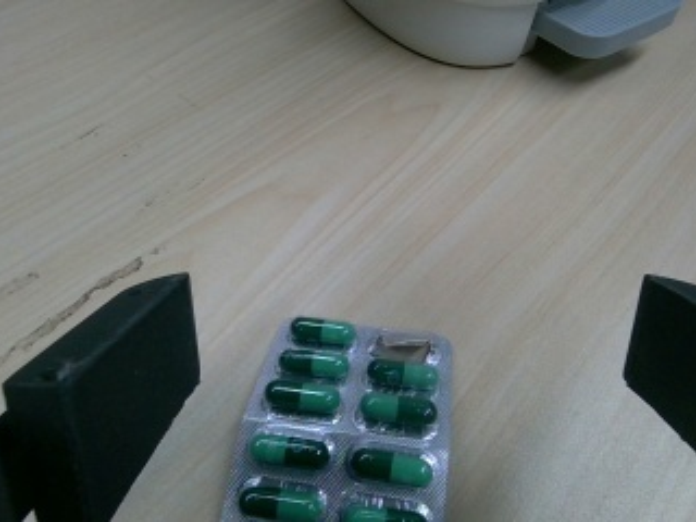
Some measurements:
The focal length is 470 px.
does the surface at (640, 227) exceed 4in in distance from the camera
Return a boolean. true
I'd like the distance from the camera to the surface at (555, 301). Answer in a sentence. It's 6.4in away.
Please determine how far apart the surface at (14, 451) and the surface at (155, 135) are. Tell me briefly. Roughly 7.1in.
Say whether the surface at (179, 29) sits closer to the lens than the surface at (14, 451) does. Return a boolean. false
